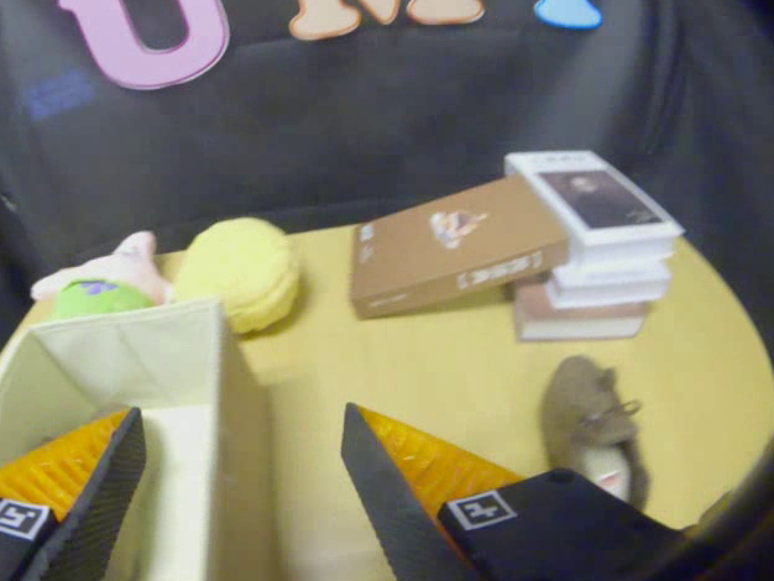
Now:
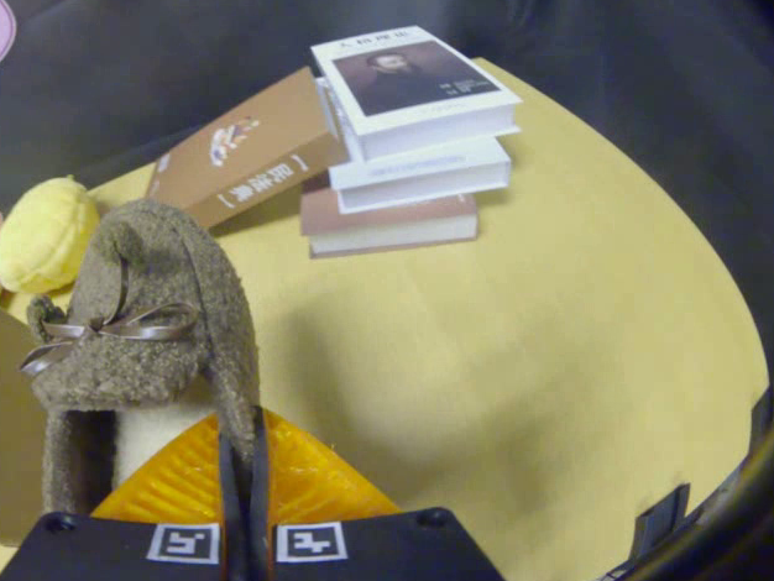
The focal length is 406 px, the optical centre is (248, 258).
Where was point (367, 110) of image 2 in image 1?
[588, 225]
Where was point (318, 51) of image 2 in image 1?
[515, 160]
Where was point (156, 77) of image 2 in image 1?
[349, 143]
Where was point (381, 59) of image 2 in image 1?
[576, 180]
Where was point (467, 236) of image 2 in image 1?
[630, 335]
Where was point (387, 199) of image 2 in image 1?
[586, 299]
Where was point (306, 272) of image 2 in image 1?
[517, 353]
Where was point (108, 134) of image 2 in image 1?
[280, 186]
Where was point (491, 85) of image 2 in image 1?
[658, 217]
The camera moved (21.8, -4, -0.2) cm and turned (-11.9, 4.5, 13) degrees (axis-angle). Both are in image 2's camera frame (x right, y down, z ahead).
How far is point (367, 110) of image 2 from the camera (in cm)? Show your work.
Same point in image 1: (588, 225)
Lens distortion: too large to triangulate
Depth by eye ≈ 35.6 cm
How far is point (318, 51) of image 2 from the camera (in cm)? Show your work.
Same point in image 1: (515, 160)
Lens distortion: too large to triangulate
Depth by eye ≈ 50.2 cm
